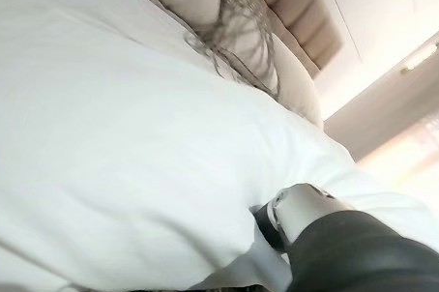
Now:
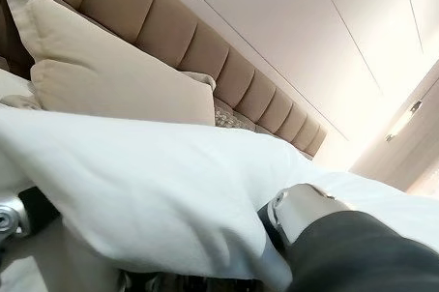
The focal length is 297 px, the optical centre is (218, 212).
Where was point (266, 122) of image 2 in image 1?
[281, 8]
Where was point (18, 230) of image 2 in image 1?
out of view
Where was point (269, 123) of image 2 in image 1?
[284, 10]
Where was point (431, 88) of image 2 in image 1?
out of view
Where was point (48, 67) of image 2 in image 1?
out of view
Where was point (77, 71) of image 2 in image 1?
out of view
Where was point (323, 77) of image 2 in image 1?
out of view
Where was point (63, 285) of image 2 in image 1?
out of view
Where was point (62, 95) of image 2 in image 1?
out of view
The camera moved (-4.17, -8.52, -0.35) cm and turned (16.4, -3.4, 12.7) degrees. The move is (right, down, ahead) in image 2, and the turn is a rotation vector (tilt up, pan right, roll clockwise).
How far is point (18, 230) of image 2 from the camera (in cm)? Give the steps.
Same point in image 1: out of view, so can't triangulate
Estimated depth ≈ 8.7 cm
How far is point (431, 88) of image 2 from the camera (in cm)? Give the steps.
Same point in image 1: out of view, so can't triangulate
Estimated depth ≈ 244.7 cm
